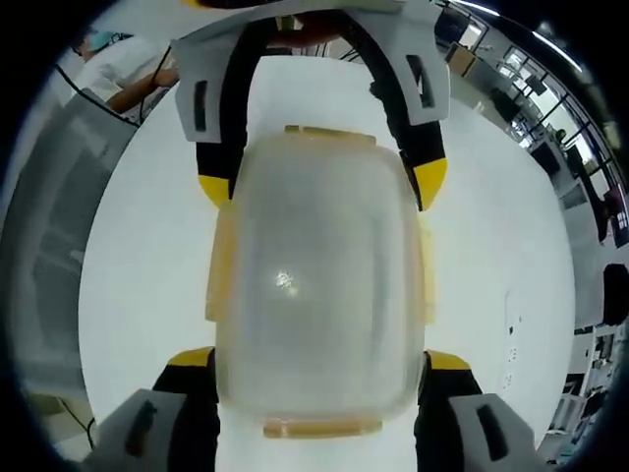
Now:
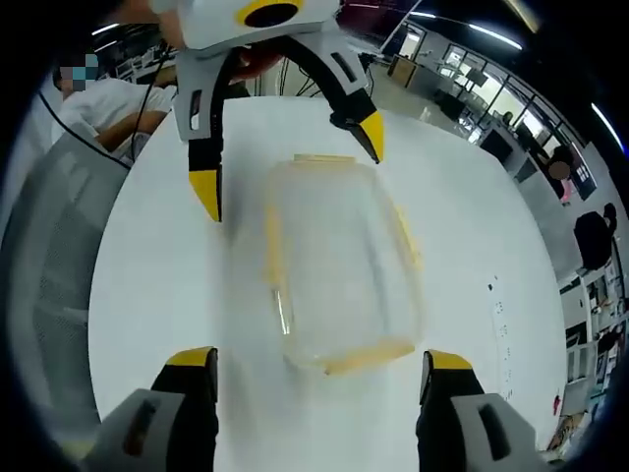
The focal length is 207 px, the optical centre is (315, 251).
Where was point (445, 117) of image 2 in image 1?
[499, 116]
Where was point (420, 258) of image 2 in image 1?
[443, 282]
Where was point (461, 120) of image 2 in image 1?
[514, 123]
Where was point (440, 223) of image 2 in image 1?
[478, 240]
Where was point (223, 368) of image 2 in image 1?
hidden
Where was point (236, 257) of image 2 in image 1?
[215, 244]
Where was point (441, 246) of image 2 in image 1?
[472, 270]
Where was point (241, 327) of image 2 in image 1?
[207, 327]
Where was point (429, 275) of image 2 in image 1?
[448, 307]
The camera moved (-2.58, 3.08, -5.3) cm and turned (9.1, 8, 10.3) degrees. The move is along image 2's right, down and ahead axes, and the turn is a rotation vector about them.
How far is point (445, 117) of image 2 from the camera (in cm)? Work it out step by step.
Match in image 1: (499, 116)
Lens distortion: too large to triangulate
Depth by eye ≈ 285.2 cm
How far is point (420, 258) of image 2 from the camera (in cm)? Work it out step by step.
Match in image 1: (443, 282)
Lens distortion: too large to triangulate
Depth by eye ≈ 24.5 cm
